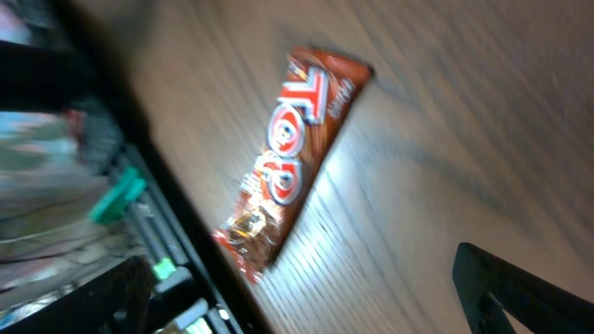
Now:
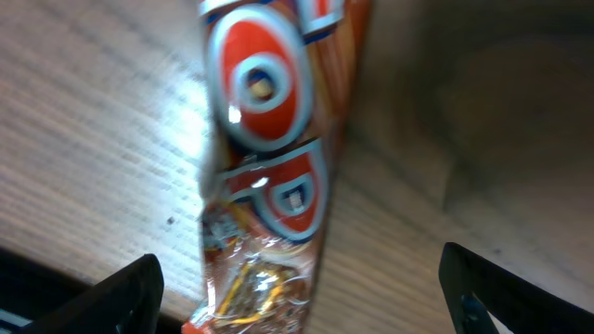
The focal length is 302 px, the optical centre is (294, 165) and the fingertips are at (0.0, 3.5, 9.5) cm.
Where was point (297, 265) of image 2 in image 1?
[275, 217]
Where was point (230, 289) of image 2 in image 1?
[243, 214]
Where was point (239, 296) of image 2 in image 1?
[245, 220]
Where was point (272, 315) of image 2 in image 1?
[255, 239]
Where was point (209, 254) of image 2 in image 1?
[243, 193]
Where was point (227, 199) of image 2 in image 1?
[258, 169]
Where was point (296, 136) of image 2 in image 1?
[292, 156]
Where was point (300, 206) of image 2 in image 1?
[285, 187]
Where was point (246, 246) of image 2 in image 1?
[258, 197]
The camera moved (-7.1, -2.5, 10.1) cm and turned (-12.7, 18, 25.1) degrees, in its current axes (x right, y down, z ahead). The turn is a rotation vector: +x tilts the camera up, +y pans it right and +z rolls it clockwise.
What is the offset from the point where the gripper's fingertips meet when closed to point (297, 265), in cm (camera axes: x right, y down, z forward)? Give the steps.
In image 1: (275, 217)
Lens distortion: small
Without the rotation = (275, 217) rotated by (12.7, -18, -25.1) degrees = (189, 177)
Disparity in x = 189 - 297 = -108 px
Pixels from centre = 189 - 294 = -105 px
Depth = (focal length × move right - pixels from centre × move ahead) / disparity = (302 × (-7.1) - (-105) × 10.1) / (-108) = (-2144.2 - (-1060.5)) / (-108) = -1083.7 / (-108) = 10.0 cm
Right of the camera = (x - centre x) × depth / focal length = (297 - 294) × 10.0 / 302 = 0.1 cm
Down from the camera = (y - centre y) × depth / focal length = (265 - 165) × 10.0 / 302 = 3.3 cm
From the fingertips = (right, down, depth) - fingertips = (0.1, 3.3, 10.0) - (0.0, 3.5, 9.5) = (0.1, -0.2, 0.5) cm
Between the fingers? maybe
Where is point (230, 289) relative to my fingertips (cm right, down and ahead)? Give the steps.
In image 1: (243, 214)
Lens distortion: small
Without the rotation = (243, 214) rotated by (12.7, -18, -25.1) degrees = (155, 190)
Disparity in y = 190 - 289 = -99 px
Pixels from centre = 190 - 165 = 25 px
Depth = (focal length × move down - pixels from centre × move ahead) / disparity = (302 × (-2.5) - 25 × 10.1) / (-99) = (-755 - 252.5) / (-99) = -1007.5 / (-99) = 10.2 cm
Right of the camera = (x - centre x) × depth / focal length = (230 - 294) × 10.2 / 302 = -2.2 cm
Down from the camera = (y - centre y) × depth / focal length = (289 - 165) × 10.2 / 302 = 4.2 cm
From the fingertips = (right, down, depth) - fingertips = (-2.2, 4.2, 10.2) - (0.0, 3.5, 9.5) = (-2.2, 0.7, 0.7) cm
Between the fingers? maybe
